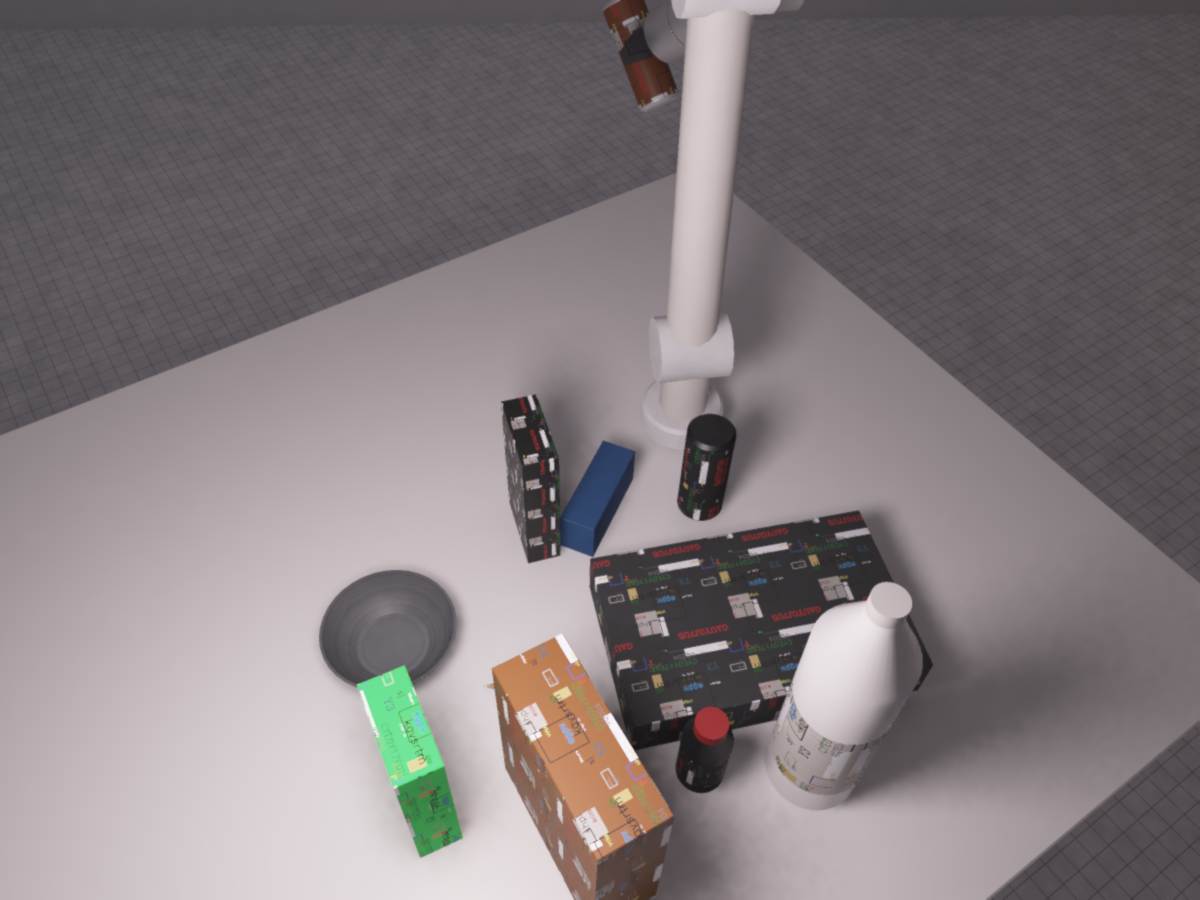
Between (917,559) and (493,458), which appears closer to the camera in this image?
(917,559)

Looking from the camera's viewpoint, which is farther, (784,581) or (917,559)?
(917,559)

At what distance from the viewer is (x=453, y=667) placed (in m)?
1.01

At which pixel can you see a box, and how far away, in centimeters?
(411, 760), 77.0 centimeters

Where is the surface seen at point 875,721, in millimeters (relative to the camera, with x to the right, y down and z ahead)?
(216, 213, 773)

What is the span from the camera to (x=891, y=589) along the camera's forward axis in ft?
2.36

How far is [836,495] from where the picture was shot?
3.811ft

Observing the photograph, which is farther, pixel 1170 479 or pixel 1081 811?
pixel 1170 479

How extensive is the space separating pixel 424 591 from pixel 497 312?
1.507ft

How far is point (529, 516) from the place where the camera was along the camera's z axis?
1.02 metres

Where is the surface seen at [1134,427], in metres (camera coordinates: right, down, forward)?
(1.262, -0.053, 2.325)

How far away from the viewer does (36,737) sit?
954mm

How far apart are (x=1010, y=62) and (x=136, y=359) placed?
2926 millimetres

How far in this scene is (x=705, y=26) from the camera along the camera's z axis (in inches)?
33.38

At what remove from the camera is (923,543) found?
112.1 cm

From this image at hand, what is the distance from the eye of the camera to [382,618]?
40.94 inches

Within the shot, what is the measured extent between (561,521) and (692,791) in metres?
0.31

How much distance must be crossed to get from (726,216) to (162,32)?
3.12m
